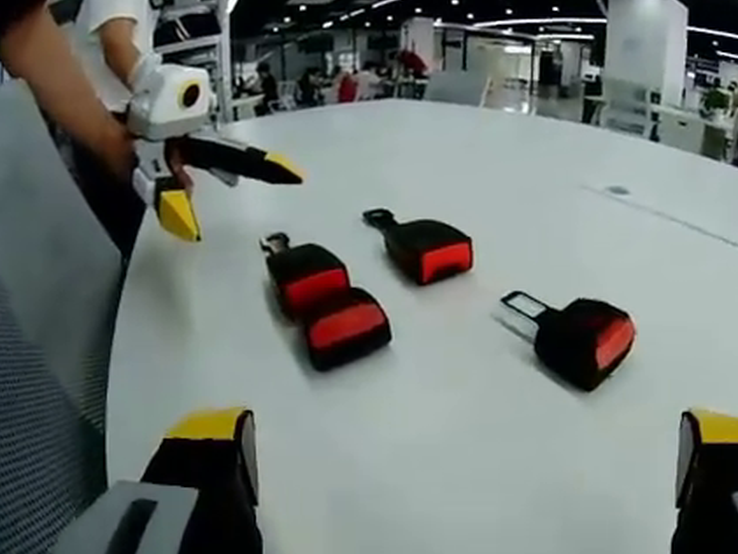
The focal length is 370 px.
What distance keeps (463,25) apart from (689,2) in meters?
4.137

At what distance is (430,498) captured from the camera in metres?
0.148

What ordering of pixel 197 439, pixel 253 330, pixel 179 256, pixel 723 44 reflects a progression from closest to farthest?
1. pixel 197 439
2. pixel 253 330
3. pixel 179 256
4. pixel 723 44

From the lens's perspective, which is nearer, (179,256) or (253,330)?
(253,330)

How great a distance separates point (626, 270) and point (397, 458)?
274 millimetres

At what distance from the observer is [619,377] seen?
18.6cm

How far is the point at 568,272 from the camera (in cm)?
29.9

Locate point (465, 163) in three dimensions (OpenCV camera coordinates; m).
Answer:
(0.170, -0.206, 0.638)

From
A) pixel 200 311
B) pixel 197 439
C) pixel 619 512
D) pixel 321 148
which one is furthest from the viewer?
pixel 321 148

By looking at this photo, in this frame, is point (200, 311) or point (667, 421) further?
point (200, 311)

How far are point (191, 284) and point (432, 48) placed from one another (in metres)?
7.127

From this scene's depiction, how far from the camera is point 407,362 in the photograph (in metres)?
0.230

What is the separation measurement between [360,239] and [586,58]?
22.852ft

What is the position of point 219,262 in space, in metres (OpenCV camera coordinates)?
(-0.161, -0.014, 0.376)

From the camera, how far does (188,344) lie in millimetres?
263

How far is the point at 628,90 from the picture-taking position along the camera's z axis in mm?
3027

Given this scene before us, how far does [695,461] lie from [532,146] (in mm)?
836

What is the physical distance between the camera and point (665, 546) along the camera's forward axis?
9.2 centimetres

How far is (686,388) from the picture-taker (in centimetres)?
16.3

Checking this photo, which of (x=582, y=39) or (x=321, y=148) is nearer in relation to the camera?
(x=321, y=148)

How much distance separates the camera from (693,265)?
28.3cm

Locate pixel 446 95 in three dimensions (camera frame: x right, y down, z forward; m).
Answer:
(0.349, -0.902, 1.667)

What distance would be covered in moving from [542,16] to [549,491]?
742.5 centimetres
